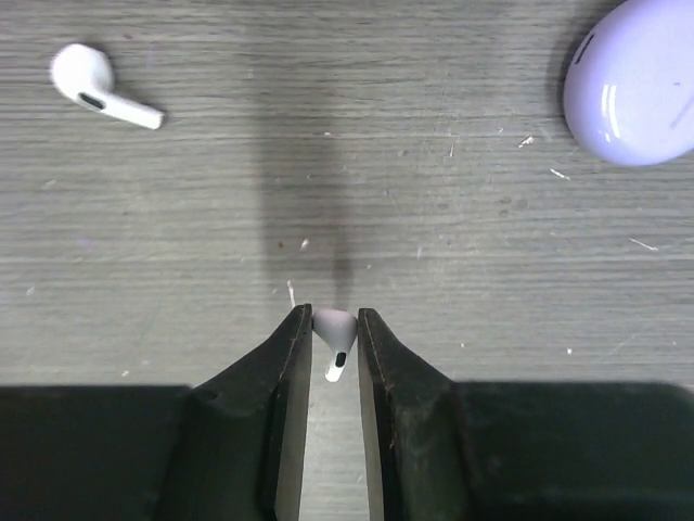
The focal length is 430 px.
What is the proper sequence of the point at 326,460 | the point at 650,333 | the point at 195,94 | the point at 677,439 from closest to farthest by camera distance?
the point at 677,439, the point at 195,94, the point at 650,333, the point at 326,460

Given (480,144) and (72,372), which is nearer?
(480,144)

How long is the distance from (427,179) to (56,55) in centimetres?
12.8

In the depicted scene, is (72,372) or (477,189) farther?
(72,372)

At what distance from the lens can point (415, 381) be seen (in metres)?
0.081

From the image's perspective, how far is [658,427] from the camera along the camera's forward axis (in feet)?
0.103

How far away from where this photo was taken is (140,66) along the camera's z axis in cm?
13.5

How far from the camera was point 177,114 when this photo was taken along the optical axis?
0.465ft

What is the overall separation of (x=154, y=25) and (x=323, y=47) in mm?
53

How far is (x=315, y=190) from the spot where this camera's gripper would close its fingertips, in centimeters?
4.6

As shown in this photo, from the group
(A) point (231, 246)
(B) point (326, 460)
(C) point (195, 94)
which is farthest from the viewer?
(B) point (326, 460)

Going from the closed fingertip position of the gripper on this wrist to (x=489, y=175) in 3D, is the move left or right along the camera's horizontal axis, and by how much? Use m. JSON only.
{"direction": "right", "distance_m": 0.055}

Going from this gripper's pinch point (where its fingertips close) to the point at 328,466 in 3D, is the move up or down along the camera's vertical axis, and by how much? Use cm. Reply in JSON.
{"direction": "down", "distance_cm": 8.4}

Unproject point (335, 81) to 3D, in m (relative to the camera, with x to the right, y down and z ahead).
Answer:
(-0.002, -0.060, 0.138)

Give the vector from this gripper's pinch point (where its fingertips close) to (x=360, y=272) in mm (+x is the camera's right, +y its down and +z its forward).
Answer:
(10, -15, 19)

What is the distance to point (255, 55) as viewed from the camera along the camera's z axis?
0.441ft

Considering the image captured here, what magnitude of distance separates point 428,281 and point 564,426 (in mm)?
140

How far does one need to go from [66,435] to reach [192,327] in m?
0.154

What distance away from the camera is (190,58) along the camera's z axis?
0.134 meters

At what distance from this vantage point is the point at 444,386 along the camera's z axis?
7.8 centimetres

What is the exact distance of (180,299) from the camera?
0.173 m

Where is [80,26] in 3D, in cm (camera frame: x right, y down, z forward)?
(-8.0, -7.4, 13.0)

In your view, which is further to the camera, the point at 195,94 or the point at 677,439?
the point at 195,94

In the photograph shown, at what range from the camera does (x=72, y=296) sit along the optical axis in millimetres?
171

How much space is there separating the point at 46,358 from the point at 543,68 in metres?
0.227

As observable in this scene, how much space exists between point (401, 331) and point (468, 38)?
0.111 meters

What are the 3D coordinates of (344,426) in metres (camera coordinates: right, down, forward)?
(0.001, 0.077, 0.204)
